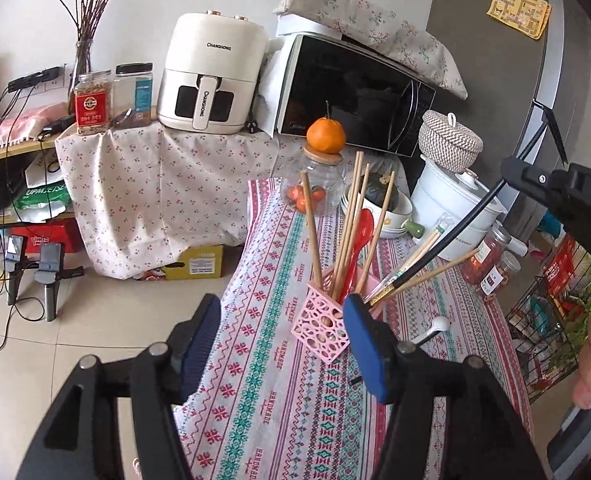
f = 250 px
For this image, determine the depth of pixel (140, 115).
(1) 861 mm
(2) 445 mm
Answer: 2
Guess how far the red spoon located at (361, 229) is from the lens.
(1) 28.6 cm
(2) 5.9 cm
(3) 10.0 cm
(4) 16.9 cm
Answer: 1
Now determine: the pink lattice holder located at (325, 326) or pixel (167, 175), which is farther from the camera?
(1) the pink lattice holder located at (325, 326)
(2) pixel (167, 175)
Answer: 2
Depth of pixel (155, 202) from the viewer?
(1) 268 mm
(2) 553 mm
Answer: 2
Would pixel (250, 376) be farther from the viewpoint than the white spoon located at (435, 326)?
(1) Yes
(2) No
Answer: 2
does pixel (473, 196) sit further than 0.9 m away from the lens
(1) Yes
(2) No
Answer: 2
